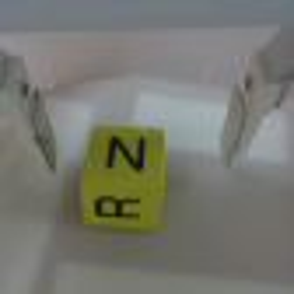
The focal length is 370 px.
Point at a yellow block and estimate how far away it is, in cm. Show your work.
Location: (127, 176)
Opposite edges: (122, 127), (122, 225)
Span in the image = 225 − 127 = 98 px
Physical span ≈ 4.4 cm
Distance from the camera = focal length × physical span ÷ span in the image = 370 × 4.4 ÷ 98 = 16.6 cm
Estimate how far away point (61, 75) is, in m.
0.239
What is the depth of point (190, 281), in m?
0.158
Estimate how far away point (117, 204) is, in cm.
16.0
